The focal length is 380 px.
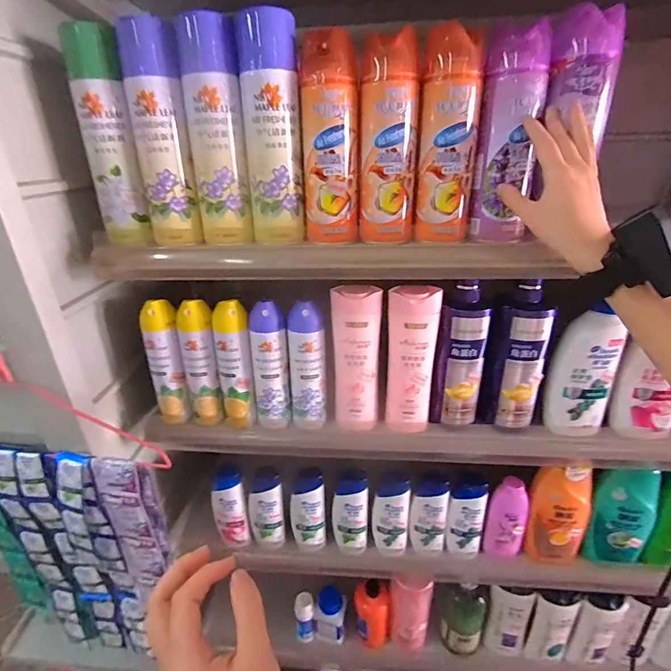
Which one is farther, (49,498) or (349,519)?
(349,519)

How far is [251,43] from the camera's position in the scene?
389 millimetres

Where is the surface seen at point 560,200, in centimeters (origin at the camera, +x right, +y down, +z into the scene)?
(21.2, -12.8, 36.2)

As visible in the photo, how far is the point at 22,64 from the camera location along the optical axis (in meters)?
0.397

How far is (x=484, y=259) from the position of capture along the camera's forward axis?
434 millimetres

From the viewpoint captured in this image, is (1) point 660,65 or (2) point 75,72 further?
(1) point 660,65

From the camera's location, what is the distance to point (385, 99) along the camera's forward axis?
39.4 cm

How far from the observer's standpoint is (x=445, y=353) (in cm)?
52.4

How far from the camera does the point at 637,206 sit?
2.373ft

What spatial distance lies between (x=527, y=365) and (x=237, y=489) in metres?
0.506

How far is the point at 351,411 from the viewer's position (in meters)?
0.561

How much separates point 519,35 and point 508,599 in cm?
92.8

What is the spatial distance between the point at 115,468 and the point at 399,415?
14.91 inches

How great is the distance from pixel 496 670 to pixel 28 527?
0.929 meters

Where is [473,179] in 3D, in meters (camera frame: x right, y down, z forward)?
(0.159, -0.181, 0.437)

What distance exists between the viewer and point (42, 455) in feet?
1.595

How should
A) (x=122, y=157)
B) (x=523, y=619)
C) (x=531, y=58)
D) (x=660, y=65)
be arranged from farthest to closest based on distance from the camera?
(x=523, y=619)
(x=660, y=65)
(x=122, y=157)
(x=531, y=58)

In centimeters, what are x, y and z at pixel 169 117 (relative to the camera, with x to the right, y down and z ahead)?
(-18.8, -24.8, 41.6)

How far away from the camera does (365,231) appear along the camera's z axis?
1.520 feet

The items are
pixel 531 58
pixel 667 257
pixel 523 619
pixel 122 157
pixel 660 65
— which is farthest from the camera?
pixel 523 619

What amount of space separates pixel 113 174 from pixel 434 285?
1.377 ft

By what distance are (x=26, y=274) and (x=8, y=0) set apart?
304mm

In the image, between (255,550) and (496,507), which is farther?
(255,550)
